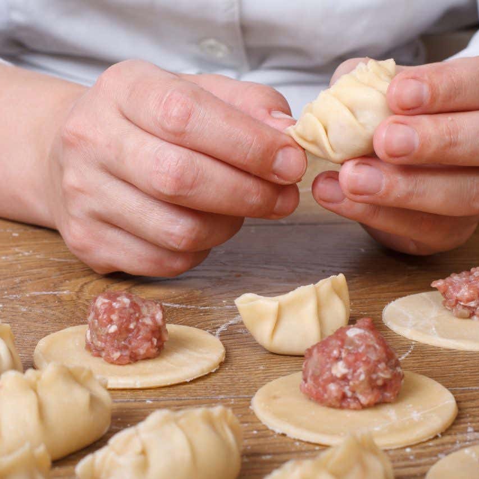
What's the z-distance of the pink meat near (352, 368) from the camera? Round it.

0.46 m

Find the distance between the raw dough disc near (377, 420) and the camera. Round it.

0.45 m

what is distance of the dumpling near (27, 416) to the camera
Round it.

0.44 m

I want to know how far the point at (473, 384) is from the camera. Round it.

0.48 m

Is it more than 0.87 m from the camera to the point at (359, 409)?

No

